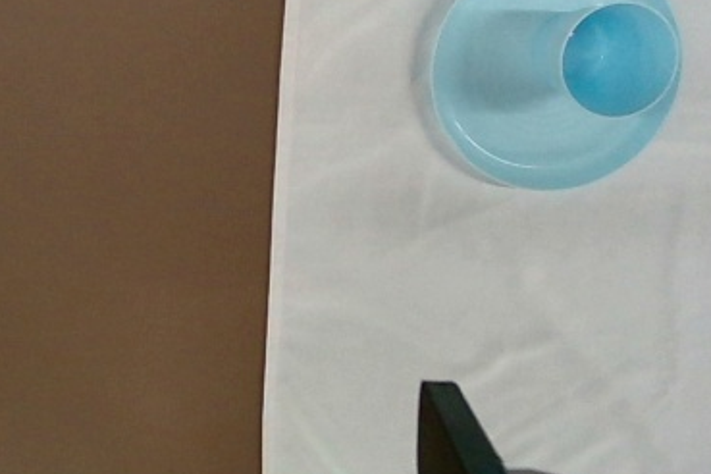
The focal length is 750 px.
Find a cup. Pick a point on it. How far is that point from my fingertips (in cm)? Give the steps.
Where the fingertips would meet: at (198, 423), depth ≈ 16.4 cm
Cup: at (623, 56), depth ≈ 51.4 cm
Ahead = object depth - fingertip depth = 51.4 - 16.4 = 35.0 cm
Right of the fingertips ≈ 27.2 cm
Down from the fingertips ≈ -12.1 cm
Total distance = √(ahead² + right² + down²) = √(35.0² + 27.2² + (-12.1)²) = 45.9 cm
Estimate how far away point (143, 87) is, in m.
0.588
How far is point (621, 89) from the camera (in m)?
0.511
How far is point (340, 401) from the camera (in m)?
0.638
